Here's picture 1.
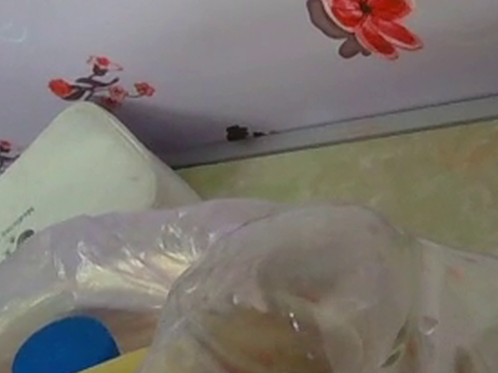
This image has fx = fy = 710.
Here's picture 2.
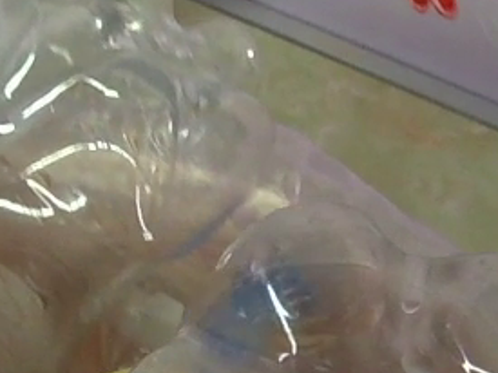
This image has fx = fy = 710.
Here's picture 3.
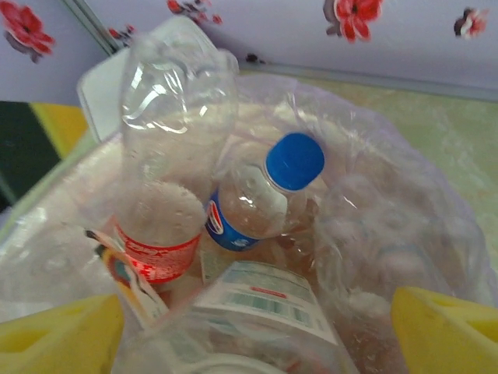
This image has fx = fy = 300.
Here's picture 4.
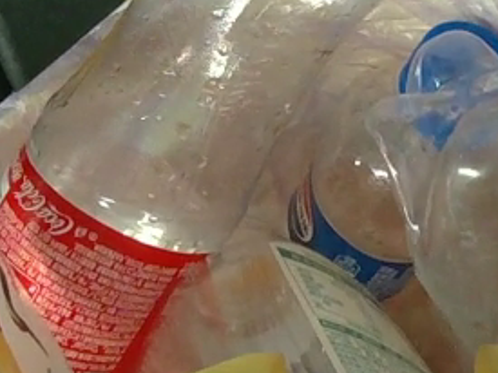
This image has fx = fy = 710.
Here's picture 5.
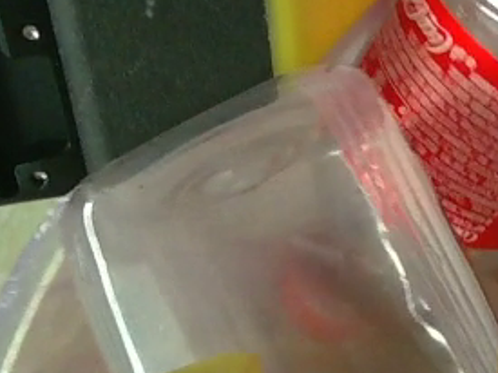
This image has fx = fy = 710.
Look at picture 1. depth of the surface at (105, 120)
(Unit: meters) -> 0.684
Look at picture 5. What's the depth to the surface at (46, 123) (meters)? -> 0.128
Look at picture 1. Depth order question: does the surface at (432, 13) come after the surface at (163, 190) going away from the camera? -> No
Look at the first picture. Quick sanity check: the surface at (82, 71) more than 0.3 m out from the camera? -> Yes
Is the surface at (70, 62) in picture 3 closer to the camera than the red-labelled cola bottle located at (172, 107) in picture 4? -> No
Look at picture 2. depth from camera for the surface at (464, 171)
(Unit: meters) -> 0.523
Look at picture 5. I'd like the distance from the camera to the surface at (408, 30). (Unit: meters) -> 0.137
